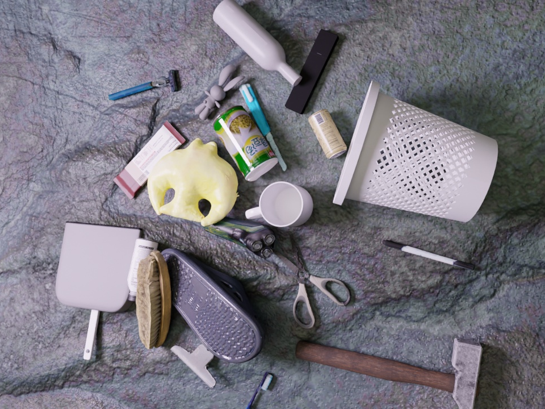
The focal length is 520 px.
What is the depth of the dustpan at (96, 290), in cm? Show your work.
Edges: (103, 225), (85, 359)
True span across the line of sight ≈ 26.2 cm
Span in pixels = √((103 - 85)² + (359 - 225)²) = 135 px
Distance from the camera = focal length · true span / span in pixels = 520 · 26.2 / 135 = 100.9 cm
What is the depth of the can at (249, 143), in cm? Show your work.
Edges: (226, 111), (265, 173)
True span across the line of sight ≈ 13.0 cm
Span in pixels = √((265 - 226)² + (173 - 111)²) = 73 px
Distance from the camera = focal length · true span / span in pixels = 520 · 13.0 / 73 = 92.6 cm
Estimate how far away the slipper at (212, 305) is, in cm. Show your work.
Edges: (169, 248), (254, 357)
True span across the line of sight ≈ 24.6 cm
Span in pixels = √((254 - 169)² + (357 - 248)²) = 138 px
Distance from the camera = focal length · true span / span in pixels = 520 · 24.6 / 138 = 92.7 cm
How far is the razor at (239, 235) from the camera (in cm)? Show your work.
Edges: (205, 226), (269, 257)
True span across the line of sight ≈ 12.6 cm
Span in pixels = √((269 - 205)² + (257 - 226)²) = 71 px
Distance from the camera = focal length · true span / span in pixels = 520 · 12.6 / 71 = 92.3 cm
